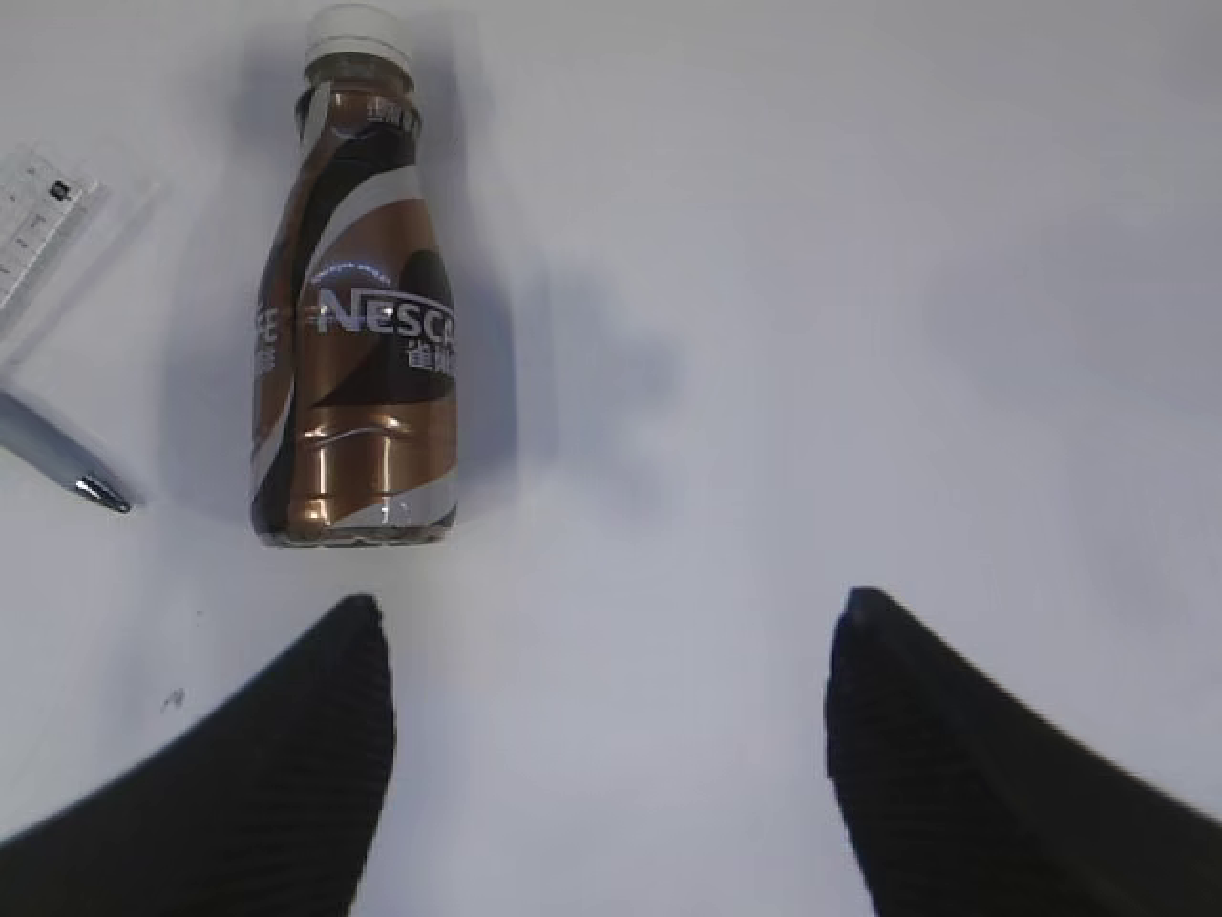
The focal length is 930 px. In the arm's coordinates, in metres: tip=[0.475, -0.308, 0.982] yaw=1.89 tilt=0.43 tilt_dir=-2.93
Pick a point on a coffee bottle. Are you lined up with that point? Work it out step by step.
Coffee bottle: pixel (354, 457)
Spot straight below the gripper: (566, 495)
Offset right in the image ≈ -0.059 m
Offset up in the image ≈ 0.015 m
Image right, in the arm's axes = (cos(yaw), sin(yaw)) = (cos(1.89), sin(1.89)) = (-0.314, 0.949)
Image up, in the arm's axes = (-sin(yaw), cos(yaw)) = (-0.949, -0.314)
Move = offset right · image right + offset up · image up = -0.059 · (-0.314, 0.949) + 0.015 · (-0.949, -0.314) = (0.004, -0.061) m
New position = tip + move = (0.475, -0.308) + (0.004, -0.061) = (0.479, -0.369) m
Distance to move = √(0.004² + (-0.061)²) = 0.061 m
Lined up (within 0.02 m)? 0.061 ≥ 0.02, so no
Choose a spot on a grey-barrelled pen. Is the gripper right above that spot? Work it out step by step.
Grey-barrelled pen: pixel (31, 438)
Spot straight below the gripper: (566, 495)
Offset right in the image ≈ -0.167 m
Offset up in the image ≈ 0.020 m
Image right, in the arm's axes = (cos(yaw), sin(yaw)) = (cos(1.89), sin(1.89)) = (-0.314, 0.949)
Image up, in the arm's axes = (-sin(yaw), cos(yaw)) = (-0.949, -0.314)
Move = offset right · image right + offset up · image up = -0.167 · (-0.314, 0.949) + 0.020 · (-0.949, -0.314) = (0.033, -0.165) m
New position = tip + move = (0.475, -0.308) + (0.033, -0.165) = (0.508, -0.473) m
Distance to move = √(0.033² + (-0.165)²) = 0.168 m
Lined up (within 0.02 m)? 0.168 ≥ 0.02, so no
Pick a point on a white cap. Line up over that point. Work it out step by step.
White cap: pixel (371, 37)
Spot straight below the gripper: (566, 495)
Offset right in the image ≈ -0.059 m
Offset up in the image ≈ 0.142 m
Image right, in the arm's axes = (cos(yaw), sin(yaw)) = (cos(1.89), sin(1.89)) = (-0.314, 0.949)
Image up, in the arm's axes = (-sin(yaw), cos(yaw)) = (-0.949, -0.314)
Move = offset right · image right + offset up · image up = -0.059 · (-0.314, 0.949) + 0.142 · (-0.949, -0.314) = (-0.116, -0.101) m
New position = tip + move = (0.475, -0.308) + (-0.116, -0.101) = (0.359, -0.409) m
Distance to move = √((-0.116)² + (-0.101)²) = 0.154 m
Already lined up (within 0.02 m)? 0.154 ≥ 0.02, so no
